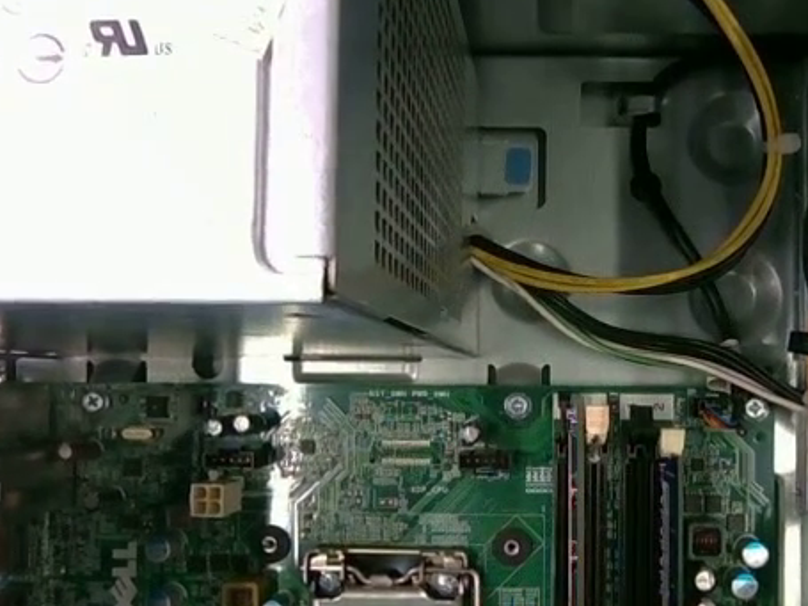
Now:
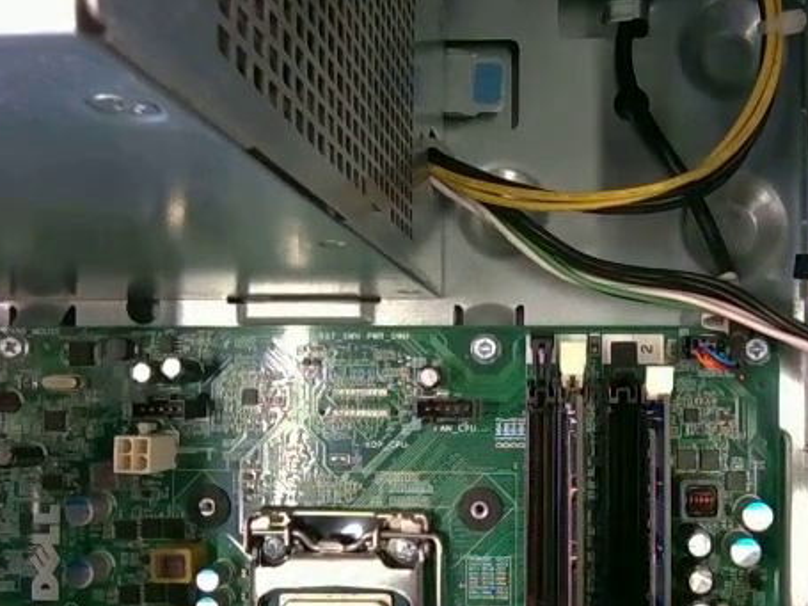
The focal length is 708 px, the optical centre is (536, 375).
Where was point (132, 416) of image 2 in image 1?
[203, 464]
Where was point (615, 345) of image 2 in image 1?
[633, 408]
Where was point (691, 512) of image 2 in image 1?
[698, 551]
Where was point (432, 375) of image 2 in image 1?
[473, 432]
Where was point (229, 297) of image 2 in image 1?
[286, 356]
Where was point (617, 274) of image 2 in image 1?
[633, 342]
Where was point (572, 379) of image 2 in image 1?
[596, 437]
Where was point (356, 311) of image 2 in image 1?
[400, 369]
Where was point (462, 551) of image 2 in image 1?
[496, 584]
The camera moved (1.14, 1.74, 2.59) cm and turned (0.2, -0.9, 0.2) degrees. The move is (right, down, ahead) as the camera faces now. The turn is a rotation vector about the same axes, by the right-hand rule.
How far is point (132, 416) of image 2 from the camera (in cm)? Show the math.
Same point in image 1: (203, 464)
Lens distortion: small
Without the rotation = (203, 464) rotated by (-0.2, 0.9, -0.2) degrees = (217, 467)
Shift in x = 217 - 132 = 85 px
Pixels from centre = 217 - 536 = -319 px
Depth = (focal length · move right - pixels from centre · move ahead) / shift = (708 · 1.14 - (-319) · 2.59) / 85 = (807.12 - (-826.21)) / 85 = 1633.33 / 85 = 19.2 cm
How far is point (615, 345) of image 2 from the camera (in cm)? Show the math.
Same point in image 1: (633, 408)
Lens distortion: small
Without the rotation = (633, 408) rotated by (-0.2, 0.9, -0.2) degrees = (644, 410)
Shift in y = 410 - 345 = 65 px
Pixels from centre = 410 - 375 = 35 px
Depth = (focal length · move down - pixels from centre · move ahead) / shift = (708 · 1.74 - 35 · 2.59) / 65 = (1231.92 - 90.65) / 65 = 1141.27 / 65 = 17.6 cm
